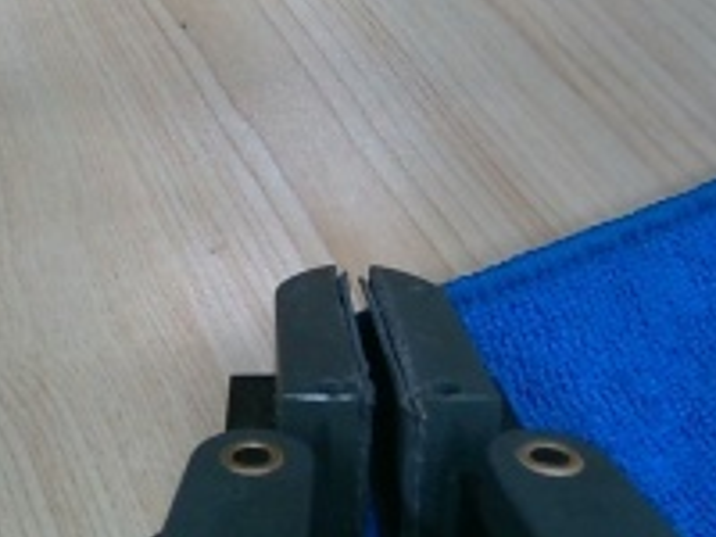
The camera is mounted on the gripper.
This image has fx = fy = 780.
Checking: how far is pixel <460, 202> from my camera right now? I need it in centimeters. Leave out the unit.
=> 16.1
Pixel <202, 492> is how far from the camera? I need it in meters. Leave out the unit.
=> 0.064
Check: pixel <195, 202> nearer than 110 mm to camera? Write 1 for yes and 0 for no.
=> 0
